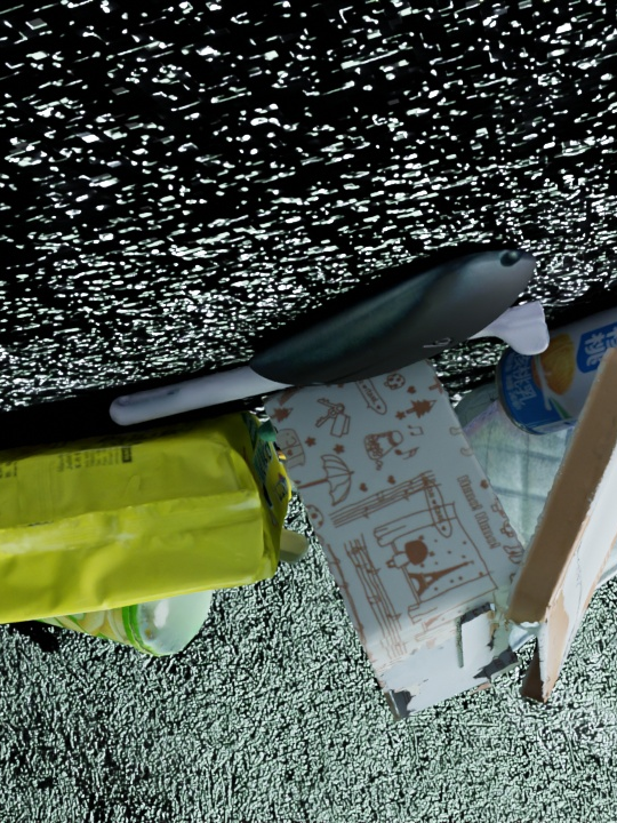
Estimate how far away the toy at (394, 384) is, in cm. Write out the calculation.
Edge pixels: (257, 426), (437, 381)
Real size ≈ 9.9 cm
Size in the image = √((437 − 257)² + (426 − 381)²) = 186 px
Focal length ≈ 1050 px
Depth = focal length × real size / size in the image = 1050 × 9.9 / 186 = 55.9 cm
